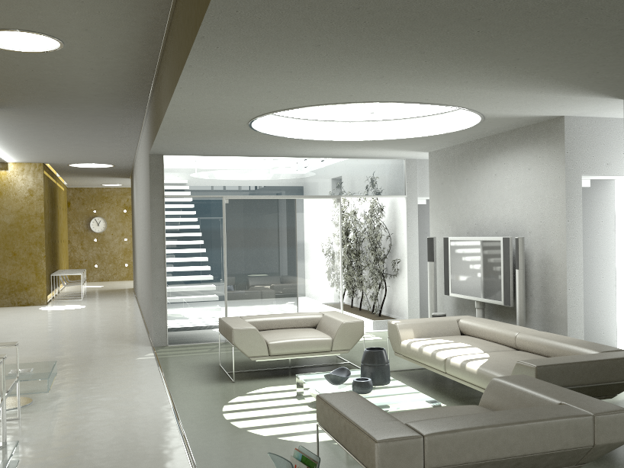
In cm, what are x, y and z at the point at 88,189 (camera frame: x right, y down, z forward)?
(-770, -154, 2372)

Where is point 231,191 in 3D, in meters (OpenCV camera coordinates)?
(-1.16, -0.61, 9.87)

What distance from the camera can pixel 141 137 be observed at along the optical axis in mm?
11981

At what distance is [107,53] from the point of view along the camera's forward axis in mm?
6537

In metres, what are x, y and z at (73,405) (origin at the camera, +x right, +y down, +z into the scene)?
(-2.21, 1.59, 6.35)

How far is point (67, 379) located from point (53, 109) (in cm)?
386

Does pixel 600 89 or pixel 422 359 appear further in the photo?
pixel 422 359

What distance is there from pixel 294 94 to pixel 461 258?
3794 mm

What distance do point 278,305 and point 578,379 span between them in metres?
5.71

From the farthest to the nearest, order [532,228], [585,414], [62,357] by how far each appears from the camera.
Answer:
[62,357], [532,228], [585,414]

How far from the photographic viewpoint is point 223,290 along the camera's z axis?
984cm

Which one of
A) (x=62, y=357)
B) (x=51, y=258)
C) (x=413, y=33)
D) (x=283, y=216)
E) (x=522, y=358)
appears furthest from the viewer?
(x=51, y=258)

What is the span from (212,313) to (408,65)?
237 inches

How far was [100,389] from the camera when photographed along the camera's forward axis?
22.8 ft

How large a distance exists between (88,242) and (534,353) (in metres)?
20.2

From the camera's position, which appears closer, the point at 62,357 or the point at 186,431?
the point at 186,431

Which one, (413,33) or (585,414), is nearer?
(585,414)

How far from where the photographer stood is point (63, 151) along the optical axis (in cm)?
1385

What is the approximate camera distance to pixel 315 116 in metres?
8.24

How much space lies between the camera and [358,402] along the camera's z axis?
3.85 m

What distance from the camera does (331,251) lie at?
10.3 meters

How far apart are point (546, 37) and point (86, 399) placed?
5187 millimetres

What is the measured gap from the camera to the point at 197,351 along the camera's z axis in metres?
9.07
